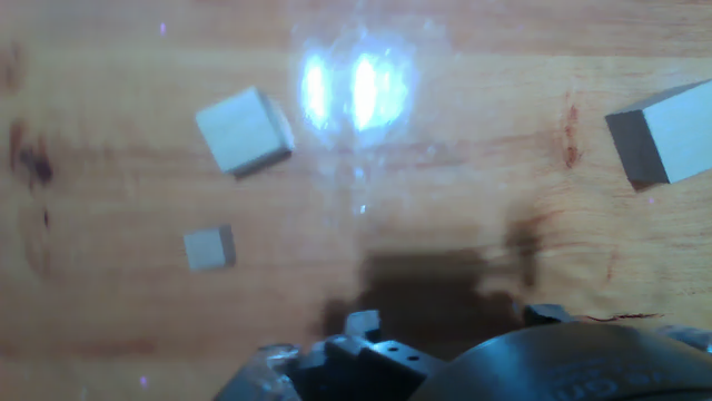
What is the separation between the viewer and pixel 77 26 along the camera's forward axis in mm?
263
